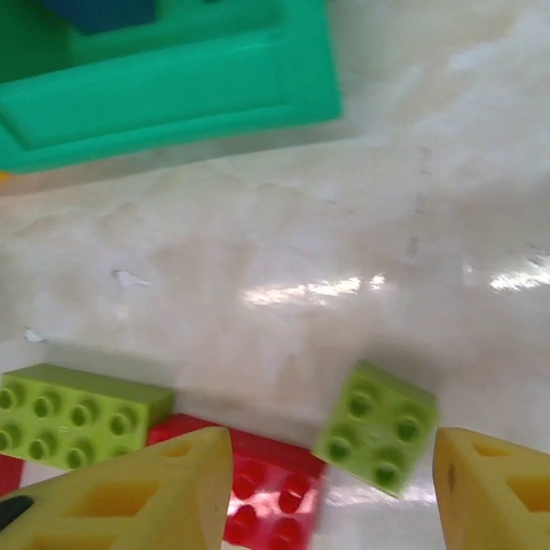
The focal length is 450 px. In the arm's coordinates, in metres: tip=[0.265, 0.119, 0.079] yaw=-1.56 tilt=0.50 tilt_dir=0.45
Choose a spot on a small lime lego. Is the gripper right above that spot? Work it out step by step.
Small lime lego: pixel (376, 426)
Spot straight below the gripper: (368, 390)
Error right in the image ≈ 0.003 m
Error up in the image ≈ -0.011 m
Image right, in the arm's axes = (cos(yaw), sin(yaw)) = (cos(-1.56), sin(-1.56)) = (0.011, -1.000)
Image up, in the arm's axes = (-sin(yaw), cos(yaw)) = (1.000, 0.011)
Move = error right × image right + error up × image up = 0.003 × (0.011, -1.000) + (-0.011) × (1.000, 0.011) = (-0.011, -0.003) m
Target = tip + move = (0.265, 0.119) + (-0.011, -0.003) = (0.254, 0.116) m
Length of the move = √((-0.011)² + (-0.003)²) = 0.011 m
Lined up (within 0.02 m)? 0.011 < 0.02, so yes
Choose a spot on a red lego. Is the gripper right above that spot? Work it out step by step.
Red lego: pixel (267, 487)
Spot straight below the gripper: (368, 390)
Error right in the image ≈ -0.034 m
Error up in the image ≈ -0.035 m
Image right, in the arm's axes = (cos(yaw), sin(yaw)) = (cos(-1.56), sin(-1.56)) = (0.011, -1.000)
Image up, in the arm's axes = (-sin(yaw), cos(yaw)) = (1.000, 0.011)
Move = error right × image right + error up × image up = -0.034 × (0.011, -1.000) + (-0.035) × (1.000, 0.011) = (-0.035, 0.034) m
Target = tip + move = (0.265, 0.119) + (-0.035, 0.034) = (0.230, 0.153) m
Length of the move = √((-0.035)² + 0.034²) = 0.049 m
Lined up (within 0.02 m)? 0.049 ≥ 0.02, so no
